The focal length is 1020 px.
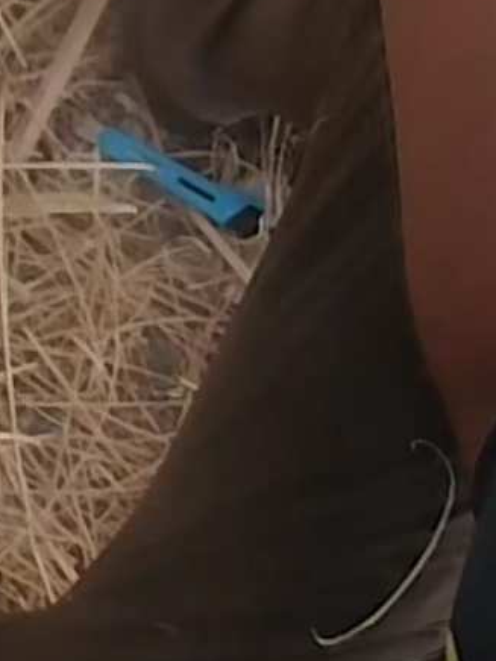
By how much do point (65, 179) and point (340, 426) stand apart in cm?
46.2

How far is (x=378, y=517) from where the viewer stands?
1.354 ft

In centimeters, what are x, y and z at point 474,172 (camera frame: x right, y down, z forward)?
(7.3, -5.1, 33.7)

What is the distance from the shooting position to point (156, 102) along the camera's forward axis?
83.4cm

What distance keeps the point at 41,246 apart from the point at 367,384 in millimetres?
433

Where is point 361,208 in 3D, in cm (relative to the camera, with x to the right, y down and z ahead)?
(4.6, -4.9, 42.0)

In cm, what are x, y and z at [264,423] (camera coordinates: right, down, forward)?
(0.7, 4.1, 44.0)

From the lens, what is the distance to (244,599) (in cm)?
42.9

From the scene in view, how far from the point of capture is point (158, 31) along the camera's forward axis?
71.3 centimetres

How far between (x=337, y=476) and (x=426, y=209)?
0.396 feet

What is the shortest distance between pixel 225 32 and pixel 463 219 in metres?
0.358

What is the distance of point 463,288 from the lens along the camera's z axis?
0.353 metres

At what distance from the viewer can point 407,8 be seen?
1.111ft

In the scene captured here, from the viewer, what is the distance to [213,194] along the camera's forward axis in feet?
2.608

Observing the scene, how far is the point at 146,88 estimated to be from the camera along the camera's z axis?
2.743 ft

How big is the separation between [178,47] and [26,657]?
430mm

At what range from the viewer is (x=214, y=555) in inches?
17.41

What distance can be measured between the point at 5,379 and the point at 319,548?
39.9 centimetres
